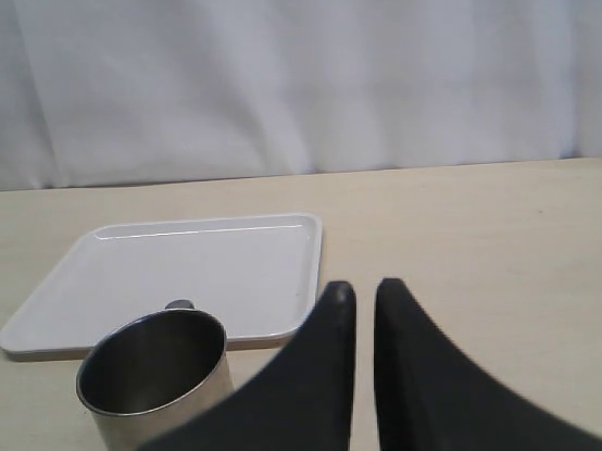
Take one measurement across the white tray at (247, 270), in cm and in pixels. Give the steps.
True size ~ 27.6 cm
Opposite edges: (34, 291), (317, 275)
Size in the image = sqrt((317 - 34)**2 + (291 - 275)**2) = 283 px
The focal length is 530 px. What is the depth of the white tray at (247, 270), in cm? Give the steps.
Distance = focal length * true size / size in the image = 530 * 27.6 / 283 = 51.7 cm
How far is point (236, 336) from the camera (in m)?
0.443
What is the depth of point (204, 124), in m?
0.705
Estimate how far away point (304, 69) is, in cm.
66.5
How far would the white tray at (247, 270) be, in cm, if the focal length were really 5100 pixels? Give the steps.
Distance = focal length * true size / size in the image = 5100 * 27.6 / 283 = 497.4 cm
